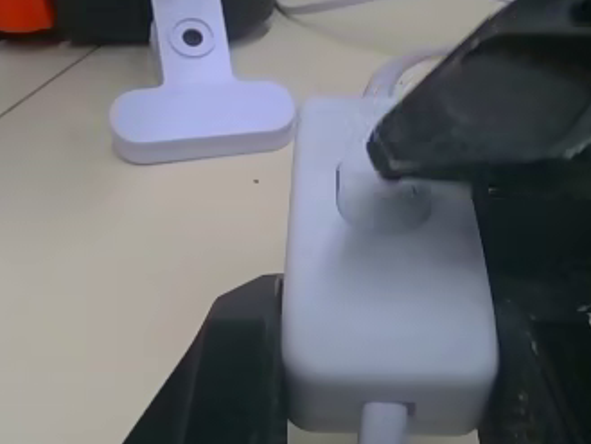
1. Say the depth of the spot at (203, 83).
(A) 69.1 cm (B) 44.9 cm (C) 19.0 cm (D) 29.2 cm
(D)
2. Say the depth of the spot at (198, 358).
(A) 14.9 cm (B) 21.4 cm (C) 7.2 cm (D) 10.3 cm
(C)
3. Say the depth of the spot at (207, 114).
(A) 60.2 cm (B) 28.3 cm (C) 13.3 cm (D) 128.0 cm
(B)
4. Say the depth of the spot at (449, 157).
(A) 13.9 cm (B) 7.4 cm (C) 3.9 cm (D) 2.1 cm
(B)
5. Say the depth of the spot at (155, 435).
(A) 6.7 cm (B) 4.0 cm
(A)
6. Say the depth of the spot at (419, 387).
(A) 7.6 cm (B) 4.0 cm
(A)
